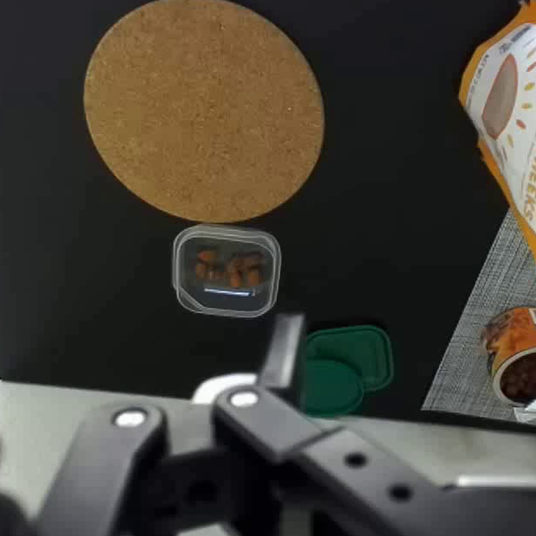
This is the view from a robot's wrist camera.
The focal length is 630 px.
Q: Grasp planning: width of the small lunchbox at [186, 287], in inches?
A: 3.9
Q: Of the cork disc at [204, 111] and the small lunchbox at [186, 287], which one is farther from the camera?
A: small lunchbox
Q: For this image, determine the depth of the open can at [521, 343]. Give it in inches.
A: 22.7
